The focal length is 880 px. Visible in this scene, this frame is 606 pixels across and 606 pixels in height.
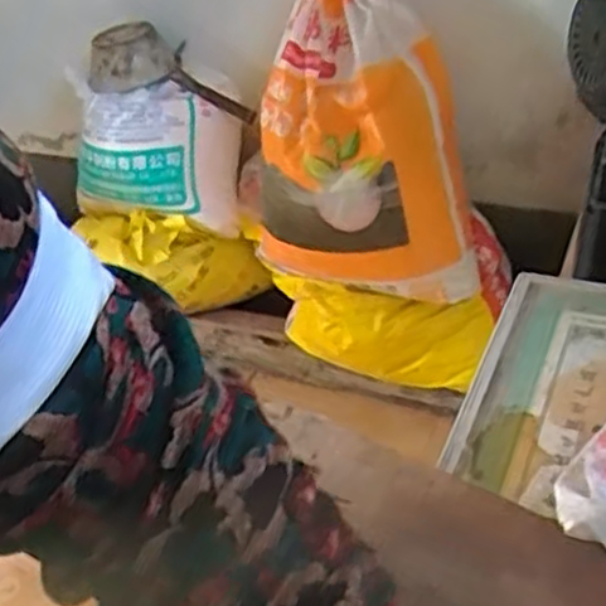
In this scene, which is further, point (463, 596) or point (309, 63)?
point (309, 63)

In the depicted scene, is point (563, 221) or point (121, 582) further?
point (563, 221)

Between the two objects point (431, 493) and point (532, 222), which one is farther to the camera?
point (532, 222)

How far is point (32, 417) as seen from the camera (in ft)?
0.783

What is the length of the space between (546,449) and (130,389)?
362 millimetres

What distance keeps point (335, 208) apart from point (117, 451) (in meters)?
1.229

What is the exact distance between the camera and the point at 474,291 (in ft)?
5.051

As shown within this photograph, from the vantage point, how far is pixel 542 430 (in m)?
0.562

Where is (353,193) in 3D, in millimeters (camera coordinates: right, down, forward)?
(81, -177, 1438)

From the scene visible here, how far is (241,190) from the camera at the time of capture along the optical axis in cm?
170.2

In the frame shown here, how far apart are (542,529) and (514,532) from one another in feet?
0.048

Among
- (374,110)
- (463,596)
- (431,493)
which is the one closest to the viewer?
(463,596)

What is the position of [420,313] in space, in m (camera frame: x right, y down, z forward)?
(0.202, 0.018, 1.525)

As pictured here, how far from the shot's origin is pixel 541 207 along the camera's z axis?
1684 millimetres

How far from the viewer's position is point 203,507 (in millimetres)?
280

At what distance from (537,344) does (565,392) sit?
0.148ft

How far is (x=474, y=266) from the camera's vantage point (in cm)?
156.1

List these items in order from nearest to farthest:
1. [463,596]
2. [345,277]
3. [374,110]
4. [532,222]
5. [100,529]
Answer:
[100,529]
[463,596]
[374,110]
[345,277]
[532,222]

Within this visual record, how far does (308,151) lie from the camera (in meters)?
1.457

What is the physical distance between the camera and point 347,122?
1405 mm

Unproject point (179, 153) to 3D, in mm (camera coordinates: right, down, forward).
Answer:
(-234, -283, 1682)

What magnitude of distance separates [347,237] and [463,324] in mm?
269

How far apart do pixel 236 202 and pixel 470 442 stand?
122.3 centimetres
